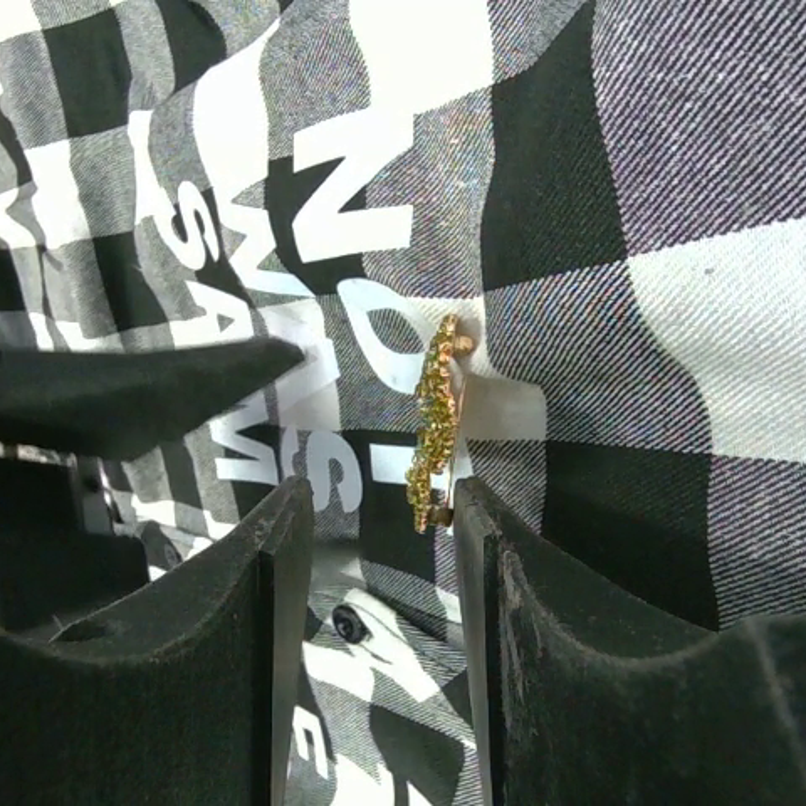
Operator: Moving the fabric located at <729, 202> horizontally to reach the black button located at <348, 625>: right or left?
Robot: left
Operator: Will moving the gripper forward by 5cm undershoot the gold brooch located at <452, 345> at the fingertips? Reply YES or NO.
Robot: NO
Operator: Say right or left: where are the gripper jaws relative to the gold brooch located at <452, 345> in the photo?
Robot: left
Operator: As seen in the frame, should the black button located at <348, 625> be carried up or down to reach the gold brooch located at <452, 345>?
Robot: up
Operator: The fabric located at <729, 202> is staying where it is; to get the gold brooch located at <452, 345> there, must it go farther from the camera or closer to it?
Robot: closer
